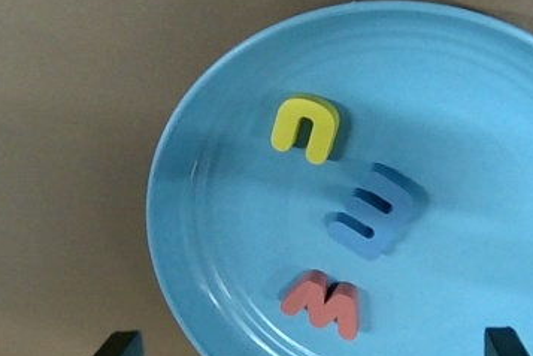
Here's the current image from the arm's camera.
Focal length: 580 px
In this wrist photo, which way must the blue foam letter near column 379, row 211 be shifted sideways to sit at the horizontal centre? left
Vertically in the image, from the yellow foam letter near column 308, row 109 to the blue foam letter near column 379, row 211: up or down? down
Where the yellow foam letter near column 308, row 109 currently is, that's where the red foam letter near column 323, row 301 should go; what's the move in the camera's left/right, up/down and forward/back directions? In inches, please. 0.2in left, then 3.2in up, then 1.2in back
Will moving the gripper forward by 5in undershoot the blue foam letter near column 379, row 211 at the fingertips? no
